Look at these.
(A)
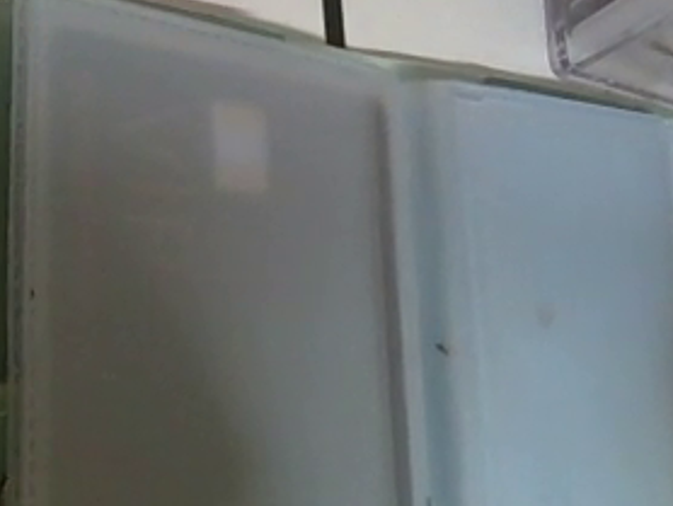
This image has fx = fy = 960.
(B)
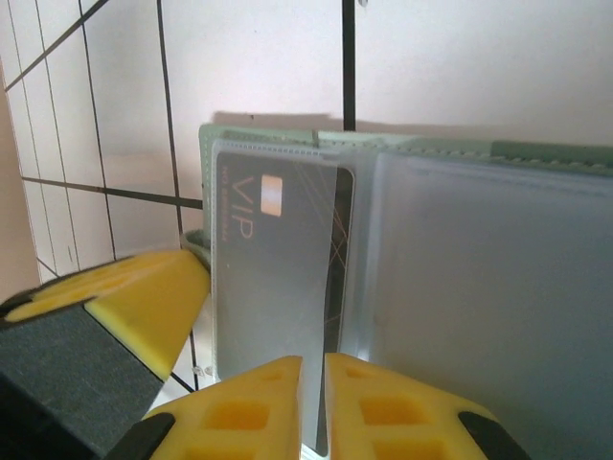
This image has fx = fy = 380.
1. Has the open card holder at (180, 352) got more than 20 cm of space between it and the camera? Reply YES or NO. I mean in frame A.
NO.
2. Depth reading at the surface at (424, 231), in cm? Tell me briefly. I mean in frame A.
Depth: 13.5 cm.
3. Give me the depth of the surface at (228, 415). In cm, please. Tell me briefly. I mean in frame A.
Roughly 10.8 cm from the viewpoint.
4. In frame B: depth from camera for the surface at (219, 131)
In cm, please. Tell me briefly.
13.8 cm from the camera.
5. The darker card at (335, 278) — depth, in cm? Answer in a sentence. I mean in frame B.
The depth is 9.7 cm.
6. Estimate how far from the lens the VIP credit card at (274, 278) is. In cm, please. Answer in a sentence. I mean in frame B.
The camera is 11.2 cm from the VIP credit card at (274, 278).
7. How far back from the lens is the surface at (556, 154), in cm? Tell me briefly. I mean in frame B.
Roughly 6.4 cm from the viewpoint.
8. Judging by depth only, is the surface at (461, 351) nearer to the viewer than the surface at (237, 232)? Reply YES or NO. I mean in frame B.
YES.
